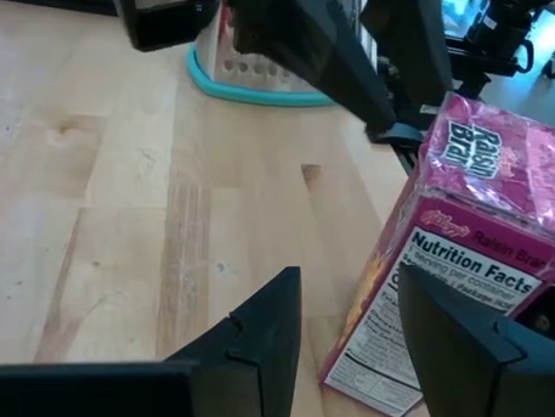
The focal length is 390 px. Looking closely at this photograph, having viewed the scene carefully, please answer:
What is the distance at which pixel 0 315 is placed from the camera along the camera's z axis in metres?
0.181

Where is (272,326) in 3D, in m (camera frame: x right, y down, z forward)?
(-0.001, 0.021, 0.071)

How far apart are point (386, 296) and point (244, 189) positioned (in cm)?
16.1

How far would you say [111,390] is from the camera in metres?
0.037

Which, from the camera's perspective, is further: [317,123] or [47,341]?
[317,123]

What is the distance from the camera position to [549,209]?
3.78 inches

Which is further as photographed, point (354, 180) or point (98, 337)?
point (354, 180)

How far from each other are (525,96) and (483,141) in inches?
128.52

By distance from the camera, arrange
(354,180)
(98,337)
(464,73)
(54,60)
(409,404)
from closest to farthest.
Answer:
(409,404)
(98,337)
(354,180)
(54,60)
(464,73)

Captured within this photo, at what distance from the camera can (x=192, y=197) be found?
256mm

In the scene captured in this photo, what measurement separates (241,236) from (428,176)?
150 mm

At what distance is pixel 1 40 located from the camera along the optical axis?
1.177 ft

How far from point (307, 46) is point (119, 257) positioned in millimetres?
143

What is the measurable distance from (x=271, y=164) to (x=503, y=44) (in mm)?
436

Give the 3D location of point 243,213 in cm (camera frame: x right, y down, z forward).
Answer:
(-2.1, 0.3, 25.3)

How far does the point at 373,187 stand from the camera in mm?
295

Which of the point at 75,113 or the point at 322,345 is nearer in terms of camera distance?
the point at 322,345

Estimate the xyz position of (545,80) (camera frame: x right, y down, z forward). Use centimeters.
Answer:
(223.3, -106.3, 306.8)

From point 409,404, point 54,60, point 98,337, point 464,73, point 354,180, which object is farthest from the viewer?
point 464,73

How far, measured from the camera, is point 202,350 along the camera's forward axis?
0.063 metres

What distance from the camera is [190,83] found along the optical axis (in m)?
0.364

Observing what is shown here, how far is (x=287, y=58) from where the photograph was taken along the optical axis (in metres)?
0.171

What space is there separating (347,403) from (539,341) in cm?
13.0
